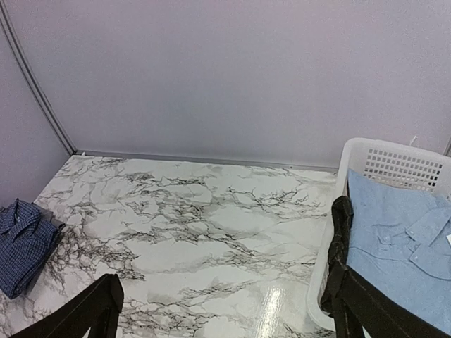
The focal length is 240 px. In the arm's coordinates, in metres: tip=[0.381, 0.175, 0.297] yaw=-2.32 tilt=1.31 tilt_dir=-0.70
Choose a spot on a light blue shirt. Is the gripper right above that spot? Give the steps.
Light blue shirt: at (402, 239)
Going straight down, the gripper lands: below the picture
Offset right in the picture ~ 0.240 m
Offset up in the picture ~ 0.106 m
Picture right, in the arm's axes = (cos(yaw), sin(yaw)) = (cos(-2.32), sin(-2.32)) = (-0.681, -0.732)
Picture up, in the arm's axes = (-sin(yaw), cos(yaw)) = (0.732, -0.681)
Move = offset right * picture right + offset up * picture up = 0.240 * (-0.681, -0.732) + 0.106 * (0.732, -0.681) = (-0.086, -0.248) m
New position = tip + move = (0.381, 0.175) + (-0.086, -0.248) = (0.295, -0.073) m
Length of the move = sqrt((-0.086)**2 + (-0.248)**2) = 0.262 m
Lined up (within 0.02 m)? 0.262 >= 0.02, so no
